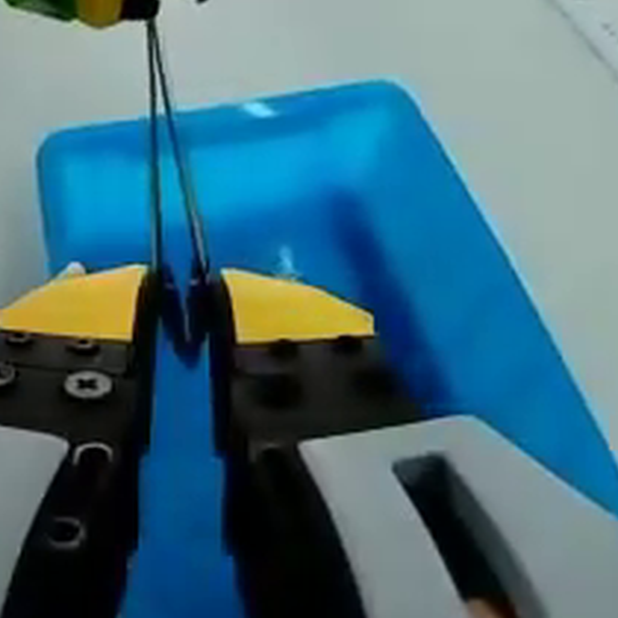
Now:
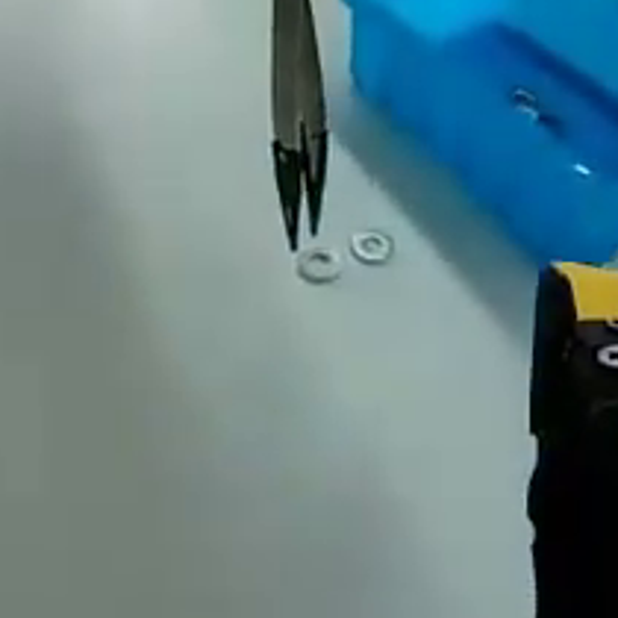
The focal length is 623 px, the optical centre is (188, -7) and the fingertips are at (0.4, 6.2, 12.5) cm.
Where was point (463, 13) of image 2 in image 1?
[295, 177]
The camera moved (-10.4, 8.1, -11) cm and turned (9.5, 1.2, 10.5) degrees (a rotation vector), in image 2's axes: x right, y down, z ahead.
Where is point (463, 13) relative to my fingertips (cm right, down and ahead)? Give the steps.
Match in image 1: (295, 177)
Lens distortion: large, but it has little effect on this depth
Corrected for the turn = (295, 177) rotated by (-9.5, -1.2, -10.5) degrees = (331, 271)
Disparity in y = 271 - 13 = 258 px
Pixels from centre = 271 - (-7) = 278 px
Depth = (focal length × move down - pixels from centre × move ahead) / disparity = (623 × 8.1 - 278 × (-11)) / 258 = (5046.3 - (-3058)) / 258 = 8104.3 / 258 = 31.4 cm
Right of the camera ≈ 14.9 cm
Down from the camera ≈ 1.1 cm
From the fingertips = (right, down, depth) - fingertips = (14.9, 1.1, 31.4) - (0.4, 6.2, 12.5) = (14.5, -5.1, 18.9) cm
Between the fingers? no
